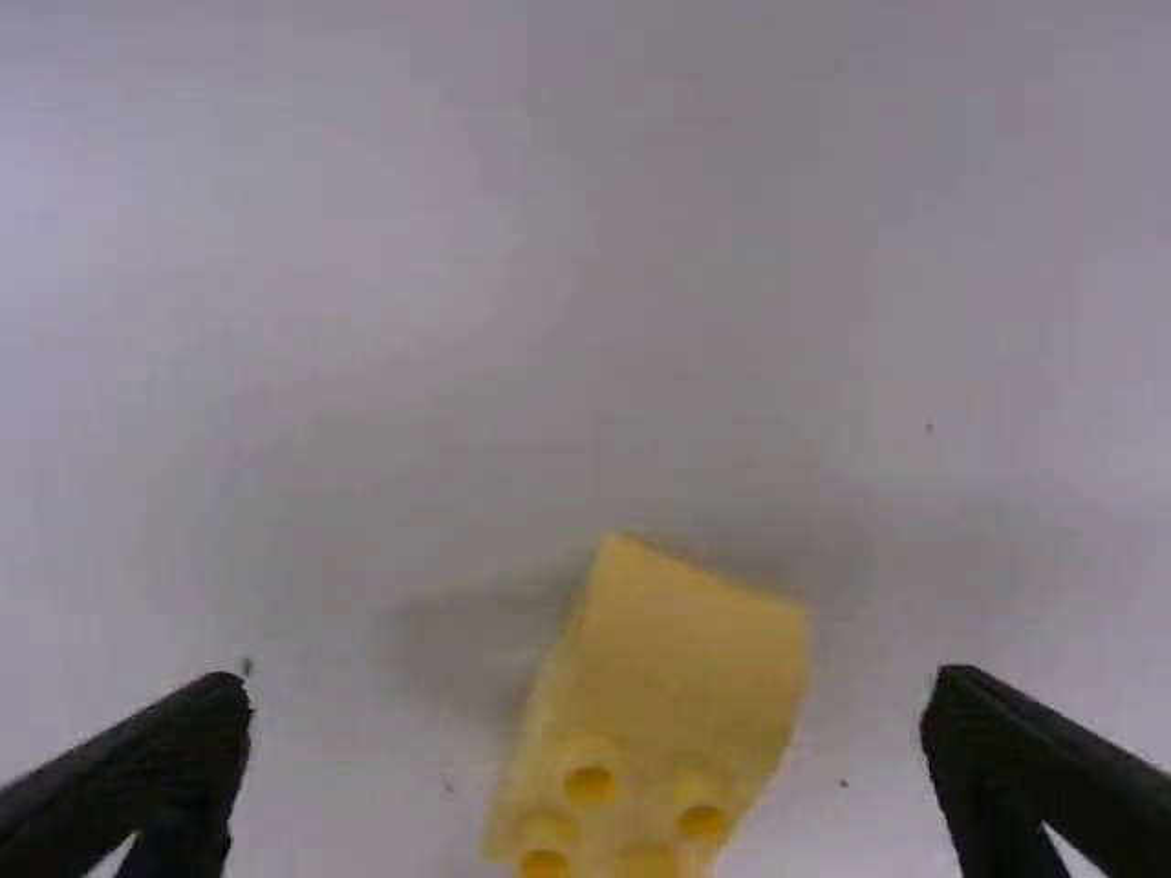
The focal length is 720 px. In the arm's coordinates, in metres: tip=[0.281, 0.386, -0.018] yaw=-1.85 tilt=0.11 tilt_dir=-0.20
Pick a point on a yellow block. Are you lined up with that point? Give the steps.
Yellow block: at (685, 659)
Spot straight below the gripper: (592, 710)
Offset right in the image ≈ 0.011 m
Offset up in the image ≈ 0.007 m
Image right, in the arm's axes = (cos(yaw), sin(yaw)) = (cos(-1.85), sin(-1.85)) = (-0.276, -0.961)
Image up, in the arm's axes = (-sin(yaw), cos(yaw)) = (0.961, -0.276)
Move = offset right * image right + offset up * image up = 0.011 * (-0.276, -0.961) + 0.007 * (0.961, -0.276) = (0.004, -0.013) m
Target = tip + move = (0.281, 0.386) + (0.004, -0.013) = (0.285, 0.373) m
Distance to move = sqrt(0.004^2 + (-0.013)^2) = 0.014 m
Lined up (within 0.02 m)? 0.014 < 0.02, so yes
